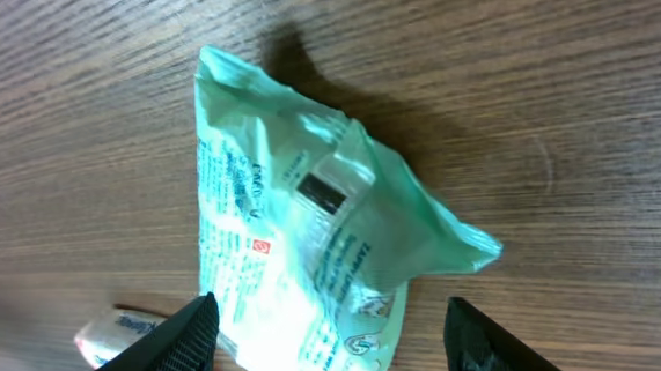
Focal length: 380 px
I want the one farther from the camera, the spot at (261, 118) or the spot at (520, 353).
The spot at (261, 118).

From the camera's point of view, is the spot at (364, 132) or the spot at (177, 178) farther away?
The spot at (177, 178).

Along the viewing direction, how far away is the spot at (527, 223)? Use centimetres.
Around 10.3 cm.

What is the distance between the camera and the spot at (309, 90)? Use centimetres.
Around 10.3 cm.

